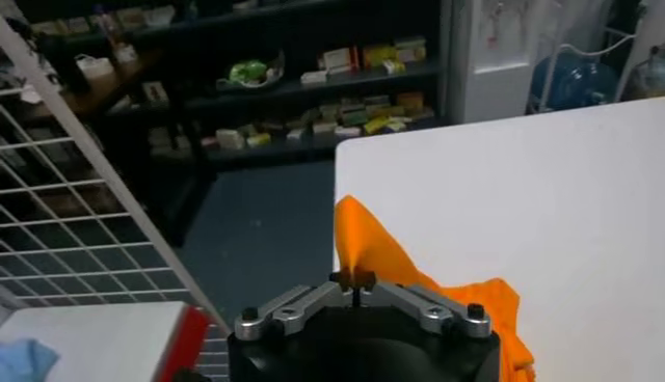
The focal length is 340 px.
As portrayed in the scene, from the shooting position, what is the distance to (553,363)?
0.325m

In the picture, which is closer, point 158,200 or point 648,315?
point 648,315

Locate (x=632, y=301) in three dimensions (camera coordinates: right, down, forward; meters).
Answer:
(0.311, 0.113, 0.355)

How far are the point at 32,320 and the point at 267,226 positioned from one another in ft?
3.901

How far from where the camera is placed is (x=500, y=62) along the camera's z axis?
1534 mm

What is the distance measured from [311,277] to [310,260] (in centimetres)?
8.8

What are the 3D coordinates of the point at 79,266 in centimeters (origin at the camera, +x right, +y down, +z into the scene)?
(-129.1, 36.2, 170.1)

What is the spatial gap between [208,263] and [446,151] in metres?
1.299

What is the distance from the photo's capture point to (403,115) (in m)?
1.959

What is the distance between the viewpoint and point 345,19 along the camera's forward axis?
1729 millimetres

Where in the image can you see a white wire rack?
(72, 209)

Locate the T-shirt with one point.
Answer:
[364, 244]

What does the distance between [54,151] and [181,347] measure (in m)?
1.912

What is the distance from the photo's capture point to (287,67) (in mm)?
1891

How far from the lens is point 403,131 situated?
184.5cm

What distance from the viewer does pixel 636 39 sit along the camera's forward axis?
1.483 m

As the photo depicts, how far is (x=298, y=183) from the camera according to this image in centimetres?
189.0

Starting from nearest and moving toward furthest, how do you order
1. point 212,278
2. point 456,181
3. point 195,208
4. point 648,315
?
point 648,315, point 456,181, point 212,278, point 195,208

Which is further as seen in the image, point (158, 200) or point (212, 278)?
point (158, 200)
